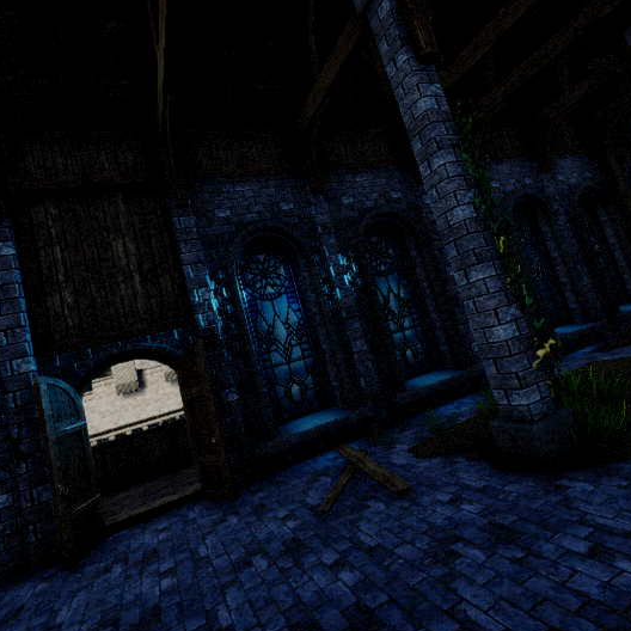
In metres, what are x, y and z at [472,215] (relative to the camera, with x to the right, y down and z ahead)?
(2.02, -1.30, 4.95)

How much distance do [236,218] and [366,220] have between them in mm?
2954

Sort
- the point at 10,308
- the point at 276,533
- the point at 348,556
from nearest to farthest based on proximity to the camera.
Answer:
the point at 348,556 < the point at 276,533 < the point at 10,308

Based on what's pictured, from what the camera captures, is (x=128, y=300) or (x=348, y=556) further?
(x=128, y=300)

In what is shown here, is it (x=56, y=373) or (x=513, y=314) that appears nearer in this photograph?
(x=513, y=314)

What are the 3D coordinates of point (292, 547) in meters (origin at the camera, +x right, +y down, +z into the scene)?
(-0.27, 2.51, 4.31)

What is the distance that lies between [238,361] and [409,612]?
4991mm

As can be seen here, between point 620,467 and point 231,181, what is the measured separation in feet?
24.8

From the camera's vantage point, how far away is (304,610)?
327 cm

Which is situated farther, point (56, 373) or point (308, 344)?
point (308, 344)

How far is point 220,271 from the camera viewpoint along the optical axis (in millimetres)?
7419

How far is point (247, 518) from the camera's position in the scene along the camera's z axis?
545 centimetres

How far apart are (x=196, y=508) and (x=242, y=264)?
15.0 ft

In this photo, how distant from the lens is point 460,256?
5.04 m

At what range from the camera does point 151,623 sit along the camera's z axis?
362 cm

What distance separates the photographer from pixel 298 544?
172 inches

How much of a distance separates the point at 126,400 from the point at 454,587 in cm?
2561

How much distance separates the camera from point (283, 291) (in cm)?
830

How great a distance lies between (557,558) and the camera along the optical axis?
311cm

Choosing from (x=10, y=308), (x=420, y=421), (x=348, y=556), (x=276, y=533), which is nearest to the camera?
(x=348, y=556)

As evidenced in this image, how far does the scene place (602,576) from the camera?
9.27 feet

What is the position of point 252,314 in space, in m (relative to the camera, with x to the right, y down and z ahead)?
(-1.33, -0.04, 7.94)

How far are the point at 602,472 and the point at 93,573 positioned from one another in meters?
6.11
